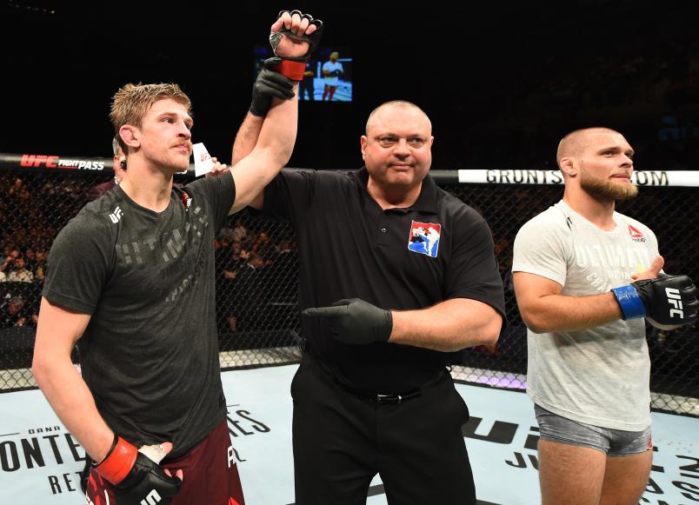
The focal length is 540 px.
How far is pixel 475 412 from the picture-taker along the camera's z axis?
334 centimetres

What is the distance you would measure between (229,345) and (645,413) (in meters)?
3.79

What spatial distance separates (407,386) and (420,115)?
2.61ft

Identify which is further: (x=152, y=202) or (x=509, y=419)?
(x=509, y=419)

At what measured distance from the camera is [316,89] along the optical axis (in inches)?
405

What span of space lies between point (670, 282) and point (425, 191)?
0.86m

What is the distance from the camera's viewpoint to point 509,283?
13.8 ft

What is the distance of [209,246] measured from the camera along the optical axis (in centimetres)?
160

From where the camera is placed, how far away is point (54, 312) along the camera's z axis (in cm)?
125

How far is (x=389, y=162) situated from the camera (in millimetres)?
1583

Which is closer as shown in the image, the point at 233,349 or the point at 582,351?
the point at 582,351

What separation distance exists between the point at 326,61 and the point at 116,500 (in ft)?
31.9

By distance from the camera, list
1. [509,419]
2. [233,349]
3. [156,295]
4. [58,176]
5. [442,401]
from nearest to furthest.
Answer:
[156,295] < [442,401] < [509,419] < [233,349] < [58,176]

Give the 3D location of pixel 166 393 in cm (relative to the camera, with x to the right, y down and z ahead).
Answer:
(-47, 36, 140)

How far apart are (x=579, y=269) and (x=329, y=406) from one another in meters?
0.96

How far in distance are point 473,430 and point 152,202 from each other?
2327mm

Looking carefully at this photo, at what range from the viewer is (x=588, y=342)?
71.9 inches

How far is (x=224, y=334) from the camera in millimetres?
5129

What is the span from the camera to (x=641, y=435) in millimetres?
1783

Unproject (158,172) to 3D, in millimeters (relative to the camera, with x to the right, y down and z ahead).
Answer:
(-521, -218, 1485)

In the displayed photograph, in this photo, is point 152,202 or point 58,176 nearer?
point 152,202

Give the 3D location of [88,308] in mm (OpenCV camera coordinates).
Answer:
(-611, 132, 1273)

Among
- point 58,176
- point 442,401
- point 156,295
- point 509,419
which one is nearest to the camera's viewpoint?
point 156,295
